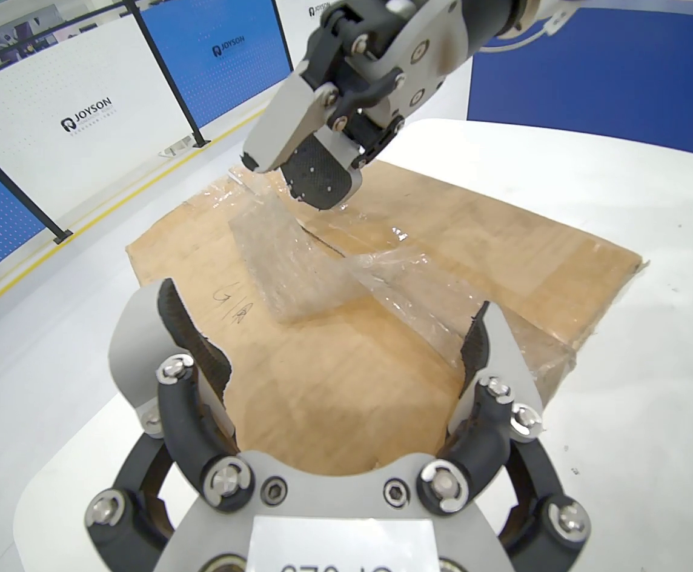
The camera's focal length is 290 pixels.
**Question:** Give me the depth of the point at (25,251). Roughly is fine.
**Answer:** 1838 mm

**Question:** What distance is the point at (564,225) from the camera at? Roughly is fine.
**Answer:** 185 mm

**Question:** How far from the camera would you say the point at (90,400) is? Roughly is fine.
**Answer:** 1033 mm

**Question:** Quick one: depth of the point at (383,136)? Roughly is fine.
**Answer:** 187 mm

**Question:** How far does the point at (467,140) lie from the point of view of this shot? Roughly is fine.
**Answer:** 606 mm

